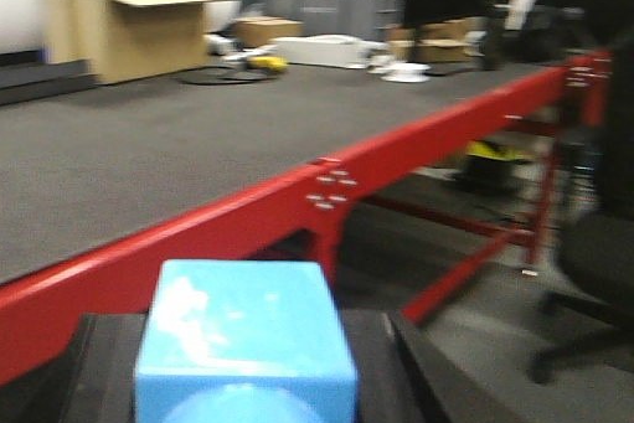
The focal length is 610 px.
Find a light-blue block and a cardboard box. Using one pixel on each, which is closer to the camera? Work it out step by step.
Light-blue block: at (246, 377), depth ≈ 8.7 cm
Cardboard box: at (254, 31), depth ≈ 213.5 cm
Compare the depths: 8.7 < 213.5
Answer: light-blue block
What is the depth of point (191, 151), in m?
1.141
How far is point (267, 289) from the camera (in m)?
0.108
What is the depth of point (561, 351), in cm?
170.9
